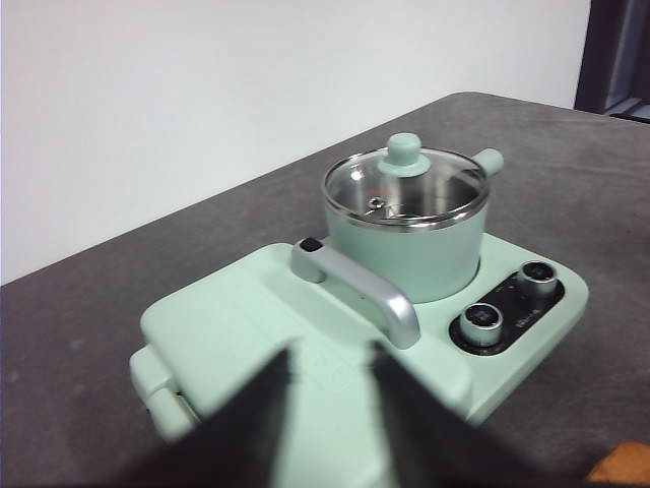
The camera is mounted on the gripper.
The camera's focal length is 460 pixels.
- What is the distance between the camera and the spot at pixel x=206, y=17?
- Approximately 66.3 cm
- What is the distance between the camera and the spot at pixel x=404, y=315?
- Approximately 33.0 cm
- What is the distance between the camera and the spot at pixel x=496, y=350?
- Approximately 37.0 cm
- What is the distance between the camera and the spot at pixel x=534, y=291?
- Approximately 41.4 cm
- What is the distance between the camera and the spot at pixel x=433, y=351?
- Approximately 33.5 cm
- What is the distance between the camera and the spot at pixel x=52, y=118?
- Approximately 58.6 cm
